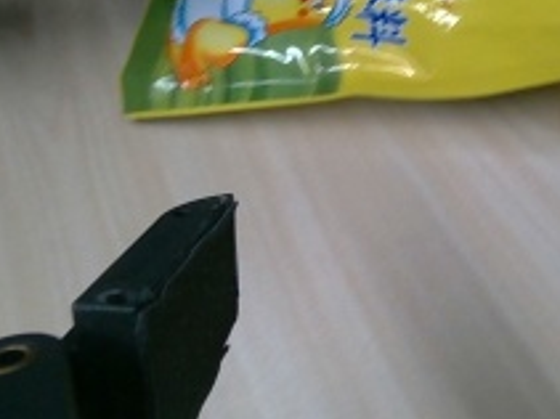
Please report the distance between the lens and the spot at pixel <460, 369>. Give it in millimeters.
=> 160 millimeters.
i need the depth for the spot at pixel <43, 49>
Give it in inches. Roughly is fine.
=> 12 inches.
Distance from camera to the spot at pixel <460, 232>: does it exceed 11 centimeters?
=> Yes.
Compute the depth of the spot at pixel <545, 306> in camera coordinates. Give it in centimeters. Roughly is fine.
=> 16 centimeters.
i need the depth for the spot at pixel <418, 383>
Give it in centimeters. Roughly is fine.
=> 16 centimeters.
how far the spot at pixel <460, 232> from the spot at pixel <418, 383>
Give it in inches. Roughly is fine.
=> 2 inches.
